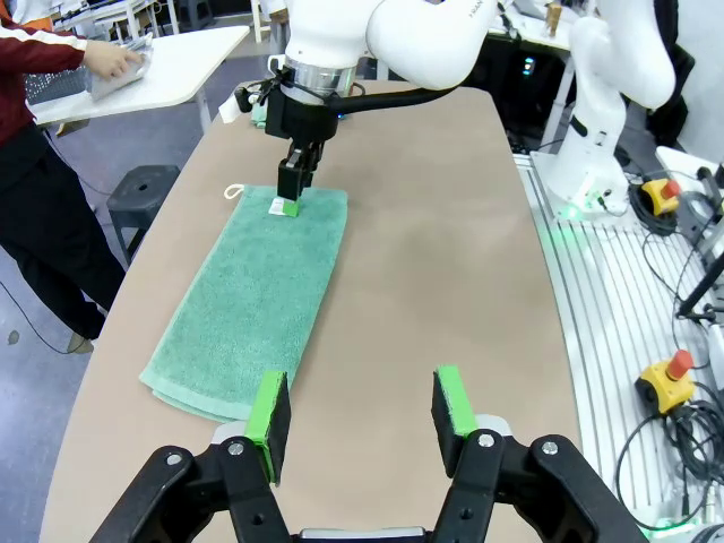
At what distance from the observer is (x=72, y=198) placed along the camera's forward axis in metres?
0.811

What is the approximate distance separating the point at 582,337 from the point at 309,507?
0.525m

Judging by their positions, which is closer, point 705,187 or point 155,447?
point 155,447

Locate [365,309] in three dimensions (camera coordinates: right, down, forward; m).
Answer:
(0.007, 0.037, 0.499)

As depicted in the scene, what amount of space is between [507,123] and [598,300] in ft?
6.647

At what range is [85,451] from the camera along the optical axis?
371 millimetres

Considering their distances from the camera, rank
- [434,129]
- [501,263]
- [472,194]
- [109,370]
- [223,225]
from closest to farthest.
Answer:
[109,370]
[501,263]
[223,225]
[472,194]
[434,129]

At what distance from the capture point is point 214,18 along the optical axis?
3650mm

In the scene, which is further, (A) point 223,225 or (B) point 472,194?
(B) point 472,194

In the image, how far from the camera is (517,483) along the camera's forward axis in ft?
0.304

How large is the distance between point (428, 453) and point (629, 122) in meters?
3.408

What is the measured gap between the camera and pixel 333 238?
0.568 m

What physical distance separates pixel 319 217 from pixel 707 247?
0.902 m

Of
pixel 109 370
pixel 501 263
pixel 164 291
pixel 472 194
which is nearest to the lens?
pixel 109 370

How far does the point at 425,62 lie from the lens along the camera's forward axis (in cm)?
38.1

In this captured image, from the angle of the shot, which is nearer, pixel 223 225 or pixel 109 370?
pixel 109 370

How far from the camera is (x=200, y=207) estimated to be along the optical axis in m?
0.613

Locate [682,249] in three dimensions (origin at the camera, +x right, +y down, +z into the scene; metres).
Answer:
(0.769, -0.071, 0.763)

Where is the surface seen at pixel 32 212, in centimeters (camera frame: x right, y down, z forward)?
(-73.2, -15.0, 70.1)

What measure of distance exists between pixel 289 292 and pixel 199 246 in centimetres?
16.4

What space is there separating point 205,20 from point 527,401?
464.2 cm

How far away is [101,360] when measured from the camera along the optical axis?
0.445 meters

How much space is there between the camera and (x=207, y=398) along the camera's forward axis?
422mm
